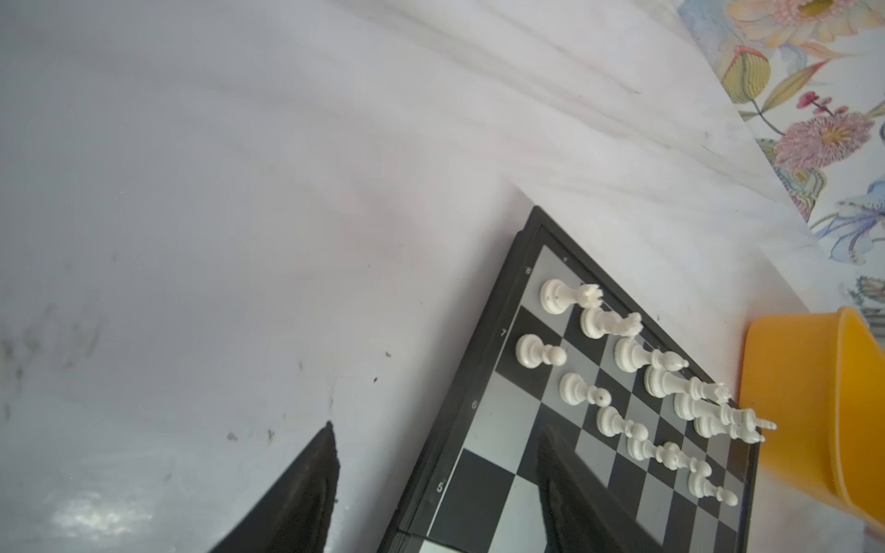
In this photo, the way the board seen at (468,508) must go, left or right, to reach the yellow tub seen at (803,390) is right.
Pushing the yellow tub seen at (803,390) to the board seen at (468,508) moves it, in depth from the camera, closer
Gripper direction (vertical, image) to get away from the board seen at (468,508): up.
